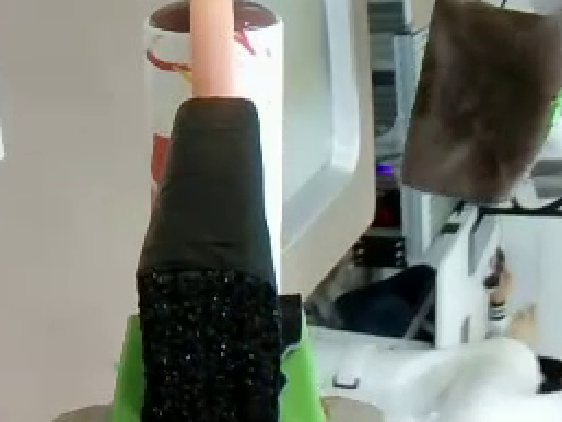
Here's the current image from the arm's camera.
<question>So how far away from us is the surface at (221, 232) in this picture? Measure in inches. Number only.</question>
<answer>4.6</answer>
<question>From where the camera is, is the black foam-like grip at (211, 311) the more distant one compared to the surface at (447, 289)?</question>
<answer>no</answer>
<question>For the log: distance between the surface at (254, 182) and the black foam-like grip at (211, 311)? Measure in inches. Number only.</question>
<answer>1.4</answer>
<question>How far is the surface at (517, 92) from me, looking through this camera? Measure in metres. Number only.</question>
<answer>0.608</answer>
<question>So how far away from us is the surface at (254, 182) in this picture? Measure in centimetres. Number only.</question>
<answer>13.5</answer>
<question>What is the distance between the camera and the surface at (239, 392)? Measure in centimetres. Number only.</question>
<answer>10.9</answer>
